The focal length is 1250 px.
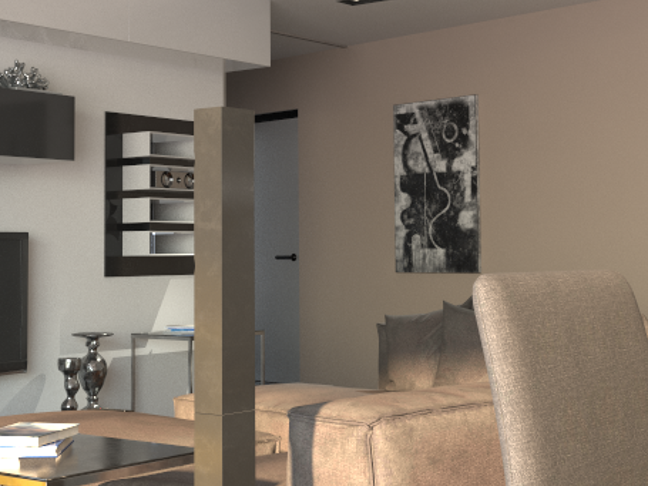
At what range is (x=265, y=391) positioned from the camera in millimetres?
5325

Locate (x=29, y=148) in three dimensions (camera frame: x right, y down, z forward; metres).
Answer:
(-1.40, -0.45, 5.97)

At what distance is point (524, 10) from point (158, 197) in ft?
8.48

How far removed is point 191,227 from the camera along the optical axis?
7369 millimetres

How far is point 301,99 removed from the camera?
9458mm

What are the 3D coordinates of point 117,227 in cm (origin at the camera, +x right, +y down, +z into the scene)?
(-113, -9, 691)

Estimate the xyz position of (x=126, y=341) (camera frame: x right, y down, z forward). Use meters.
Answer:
(-1.09, 0.54, 6.97)

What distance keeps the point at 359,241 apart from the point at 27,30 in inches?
137

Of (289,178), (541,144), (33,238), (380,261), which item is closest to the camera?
(33,238)

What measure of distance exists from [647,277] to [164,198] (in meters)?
2.80

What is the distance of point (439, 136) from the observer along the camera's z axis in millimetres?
8386

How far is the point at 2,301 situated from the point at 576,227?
345cm

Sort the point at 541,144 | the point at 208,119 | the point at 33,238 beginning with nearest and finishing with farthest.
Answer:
the point at 208,119, the point at 33,238, the point at 541,144

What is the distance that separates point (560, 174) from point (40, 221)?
317 cm

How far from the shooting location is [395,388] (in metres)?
5.13

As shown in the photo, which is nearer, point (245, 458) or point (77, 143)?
point (245, 458)

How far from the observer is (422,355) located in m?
5.07

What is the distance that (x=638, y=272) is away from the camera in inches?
287

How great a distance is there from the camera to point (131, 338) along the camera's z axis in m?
6.92

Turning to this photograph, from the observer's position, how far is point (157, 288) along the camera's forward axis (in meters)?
7.16

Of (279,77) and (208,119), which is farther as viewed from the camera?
(279,77)

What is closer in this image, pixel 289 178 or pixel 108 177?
pixel 108 177

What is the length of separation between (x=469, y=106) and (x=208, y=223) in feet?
19.6
